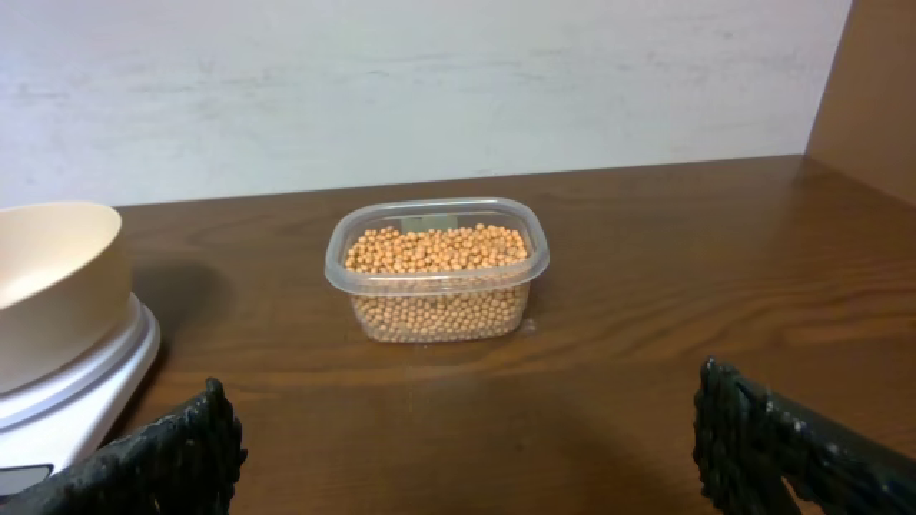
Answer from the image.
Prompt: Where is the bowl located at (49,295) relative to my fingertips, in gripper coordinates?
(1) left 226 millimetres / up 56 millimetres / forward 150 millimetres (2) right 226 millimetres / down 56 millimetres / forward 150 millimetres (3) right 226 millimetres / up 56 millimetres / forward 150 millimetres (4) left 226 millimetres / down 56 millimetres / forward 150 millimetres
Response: (4)

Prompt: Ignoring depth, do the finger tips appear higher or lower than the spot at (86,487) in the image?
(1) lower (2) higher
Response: (2)

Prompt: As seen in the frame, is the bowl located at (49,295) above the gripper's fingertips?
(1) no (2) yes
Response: (2)

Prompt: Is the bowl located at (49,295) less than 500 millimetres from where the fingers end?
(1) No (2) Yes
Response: (2)

